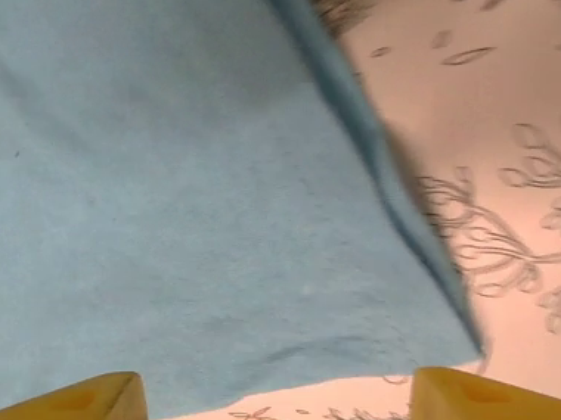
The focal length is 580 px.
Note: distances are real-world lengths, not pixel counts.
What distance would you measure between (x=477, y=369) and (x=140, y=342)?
0.308ft

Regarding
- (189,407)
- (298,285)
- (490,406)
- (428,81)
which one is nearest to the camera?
(490,406)

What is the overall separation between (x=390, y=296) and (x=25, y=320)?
0.116 meters

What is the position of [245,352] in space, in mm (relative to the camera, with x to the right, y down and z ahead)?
(-10, 39, 162)

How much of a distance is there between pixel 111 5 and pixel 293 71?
4.7cm

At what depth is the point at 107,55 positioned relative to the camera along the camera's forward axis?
0.138m

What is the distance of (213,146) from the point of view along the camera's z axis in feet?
0.460

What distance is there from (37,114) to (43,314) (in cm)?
6.5

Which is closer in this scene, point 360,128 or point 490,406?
point 490,406

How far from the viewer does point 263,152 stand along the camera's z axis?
0.451ft

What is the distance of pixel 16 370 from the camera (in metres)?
0.194

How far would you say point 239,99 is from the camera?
134 millimetres

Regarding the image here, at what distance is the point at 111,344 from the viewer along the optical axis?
17.6 cm

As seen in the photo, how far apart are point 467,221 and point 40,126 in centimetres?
11.1

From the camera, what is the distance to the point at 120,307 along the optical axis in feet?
0.554

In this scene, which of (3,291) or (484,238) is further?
(3,291)

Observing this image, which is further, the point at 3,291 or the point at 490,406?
the point at 3,291

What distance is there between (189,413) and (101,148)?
3.34 inches

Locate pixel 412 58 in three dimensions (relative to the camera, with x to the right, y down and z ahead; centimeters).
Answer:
(2.8, -3.2, 12.0)

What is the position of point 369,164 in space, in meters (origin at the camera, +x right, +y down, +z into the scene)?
(0.020, -0.011, 0.132)

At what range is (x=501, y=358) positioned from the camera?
0.466 ft

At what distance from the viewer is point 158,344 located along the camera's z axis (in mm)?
170

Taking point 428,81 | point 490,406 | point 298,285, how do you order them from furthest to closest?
point 298,285
point 428,81
point 490,406
